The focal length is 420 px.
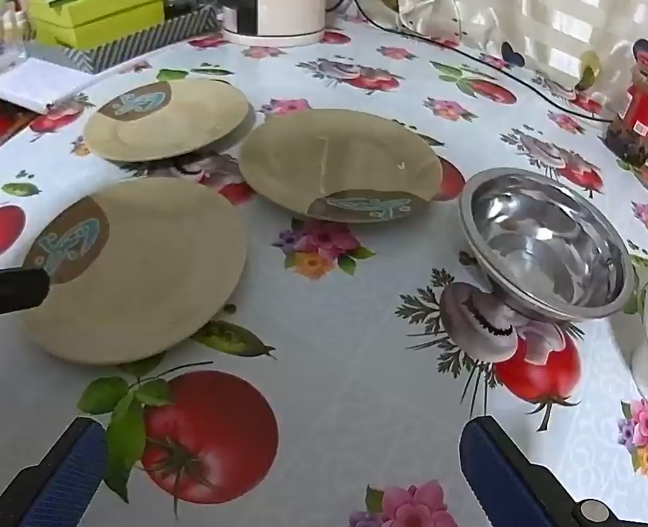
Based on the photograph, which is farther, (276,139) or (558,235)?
(276,139)

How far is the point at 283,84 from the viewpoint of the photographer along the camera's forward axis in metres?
0.423

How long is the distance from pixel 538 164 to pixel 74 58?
0.578 m

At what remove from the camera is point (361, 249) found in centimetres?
26.6

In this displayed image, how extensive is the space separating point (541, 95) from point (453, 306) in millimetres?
431

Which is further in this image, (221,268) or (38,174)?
(38,174)

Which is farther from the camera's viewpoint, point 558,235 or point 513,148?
point 513,148

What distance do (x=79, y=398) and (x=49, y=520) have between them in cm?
14.0

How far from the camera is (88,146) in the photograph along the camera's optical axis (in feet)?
0.999

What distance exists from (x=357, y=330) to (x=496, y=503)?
0.495ft

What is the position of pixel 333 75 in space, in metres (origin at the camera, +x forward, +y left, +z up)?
(0.448, -0.014, 0.213)

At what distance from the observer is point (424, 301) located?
0.797ft

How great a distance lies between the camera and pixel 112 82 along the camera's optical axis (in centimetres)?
42.5

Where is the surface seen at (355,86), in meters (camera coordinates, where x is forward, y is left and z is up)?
(0.432, -0.037, 0.193)

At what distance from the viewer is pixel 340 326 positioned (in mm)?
227

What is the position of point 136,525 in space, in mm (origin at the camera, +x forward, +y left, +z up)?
(145, 80, -114)

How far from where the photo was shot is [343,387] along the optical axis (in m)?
0.203

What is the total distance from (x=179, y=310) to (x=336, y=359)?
87 mm

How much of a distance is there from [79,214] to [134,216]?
42 mm

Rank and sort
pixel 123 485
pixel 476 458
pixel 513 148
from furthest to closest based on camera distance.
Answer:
1. pixel 513 148
2. pixel 123 485
3. pixel 476 458

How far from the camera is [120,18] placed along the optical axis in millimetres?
470

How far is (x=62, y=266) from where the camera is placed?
23.2 centimetres

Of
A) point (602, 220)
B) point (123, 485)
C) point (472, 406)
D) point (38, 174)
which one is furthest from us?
point (38, 174)
